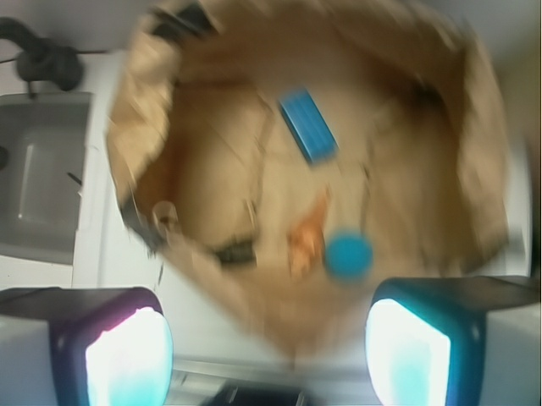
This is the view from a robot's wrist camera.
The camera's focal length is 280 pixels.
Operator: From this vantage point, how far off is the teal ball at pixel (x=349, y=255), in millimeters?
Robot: 226 millimeters
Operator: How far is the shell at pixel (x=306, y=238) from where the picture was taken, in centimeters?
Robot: 23.5 centimeters
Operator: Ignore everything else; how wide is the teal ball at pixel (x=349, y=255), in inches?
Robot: 1.5 inches
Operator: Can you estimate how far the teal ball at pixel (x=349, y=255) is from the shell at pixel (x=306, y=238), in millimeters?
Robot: 37 millimeters
